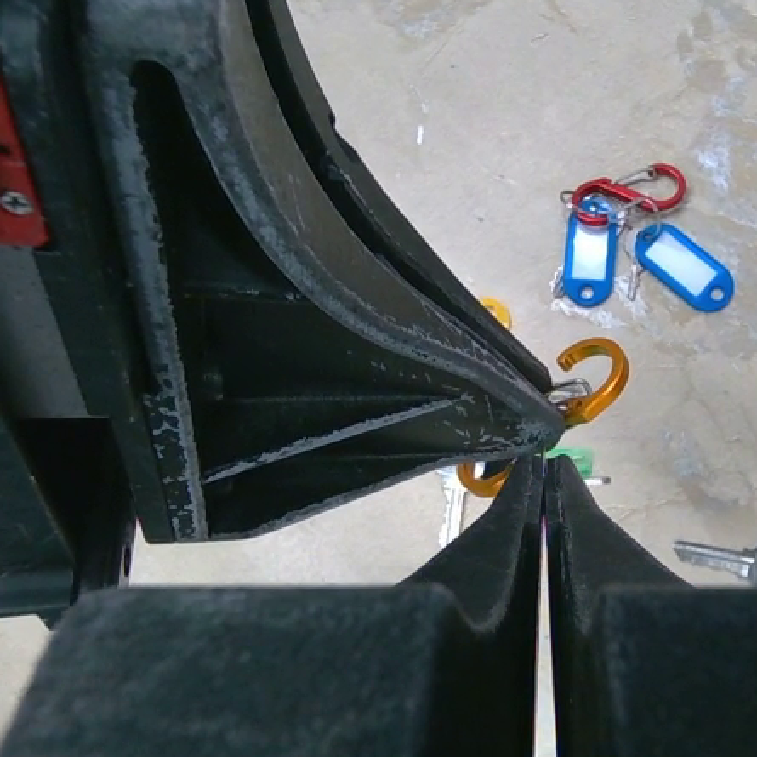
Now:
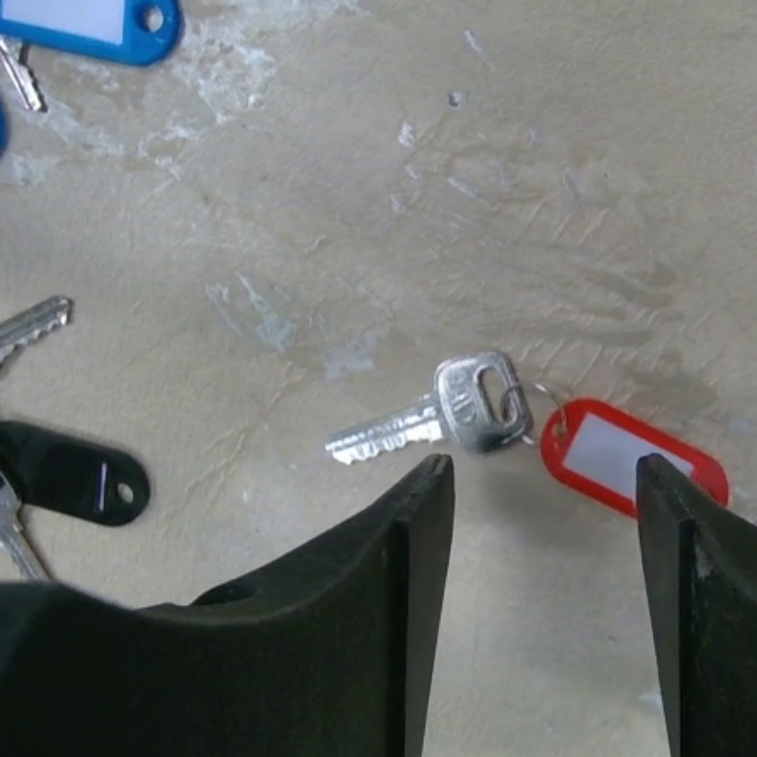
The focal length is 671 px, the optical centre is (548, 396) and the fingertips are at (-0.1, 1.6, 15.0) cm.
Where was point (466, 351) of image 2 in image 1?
out of view
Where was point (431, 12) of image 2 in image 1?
out of view
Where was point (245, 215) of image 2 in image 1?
[704, 403]
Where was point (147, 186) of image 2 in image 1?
[661, 361]
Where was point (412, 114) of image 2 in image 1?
out of view
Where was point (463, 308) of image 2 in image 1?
out of view
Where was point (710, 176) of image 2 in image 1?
out of view
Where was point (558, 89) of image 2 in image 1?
out of view
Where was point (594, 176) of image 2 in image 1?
out of view
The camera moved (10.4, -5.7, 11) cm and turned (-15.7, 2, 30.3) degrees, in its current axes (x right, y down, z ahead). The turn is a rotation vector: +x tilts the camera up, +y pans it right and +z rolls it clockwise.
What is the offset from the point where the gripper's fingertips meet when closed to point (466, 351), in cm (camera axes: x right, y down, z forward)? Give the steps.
In image 1: out of view, so can't triangulate
Estimated depth ≈ 16.5 cm
Right of the camera = (x − centre x) × depth ÷ focal length = (466 − 548) × 16.5 ÷ 671 = -2.0 cm
Down from the camera = (y − centre y) × depth ÷ focal length = (351 − 396) × 16.5 ÷ 671 = -1.1 cm
Offset = (right, down, depth) − fingertips = (-2.0, -1.1, 16.5) − (-0.1, 1.6, 15.0) = (-1.9, -2.7, 1.5) cm
Would closing now pinch that exact spot? no
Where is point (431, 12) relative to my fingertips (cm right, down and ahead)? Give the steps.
In image 1: out of view, so can't triangulate
Estimated depth ≈ 15.1 cm
Right of the camera ≈ -2.7 cm
Down from the camera ≈ -8.8 cm
Offset = (right, down, depth) − fingertips = (-2.7, -8.8, 15.1) − (-0.1, 1.6, 15.0) = (-2.6, -10.4, 0.1) cm
Would closing now pinch that exact spot? no
